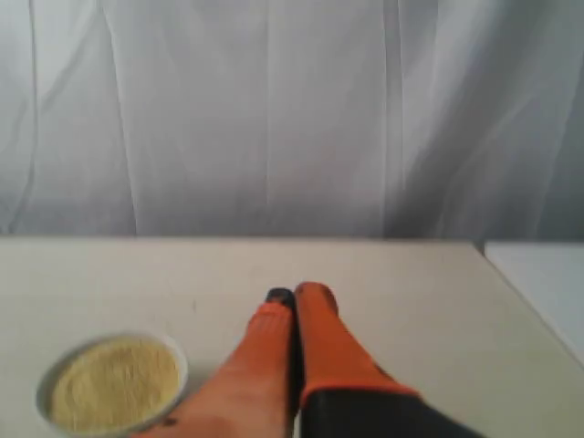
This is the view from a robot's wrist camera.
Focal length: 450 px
(1) The bowl located at 49,379 is the target. How far do I shift sideways and vertically to align? Reply in plain English.
Solution: Centering the claw on the bowl located at 49,379 means moving it 20.9 cm to the left and 21.1 cm down.
(2) What's the approach-axis offset to the bowl located at 49,379 from the fingertips? Reply in plain English.
Solution: Ignoring sideways offset, the bowl located at 49,379 is ahead of the fingertips along the gripper's axis by 21.8 cm.
